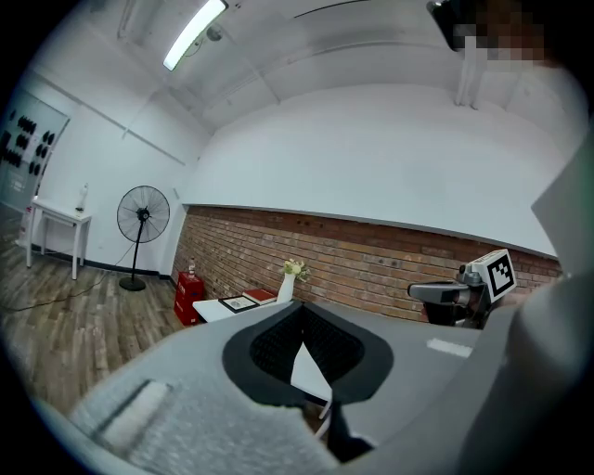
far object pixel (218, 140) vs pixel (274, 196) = pixel (218, 140)
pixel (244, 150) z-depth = 5.0 feet
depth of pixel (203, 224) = 5.9 feet
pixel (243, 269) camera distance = 4.1 feet
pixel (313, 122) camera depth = 3.8 feet
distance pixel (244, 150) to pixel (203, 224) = 3.8 feet
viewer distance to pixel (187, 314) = 4.0 feet
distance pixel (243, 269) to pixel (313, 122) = 5.2 feet
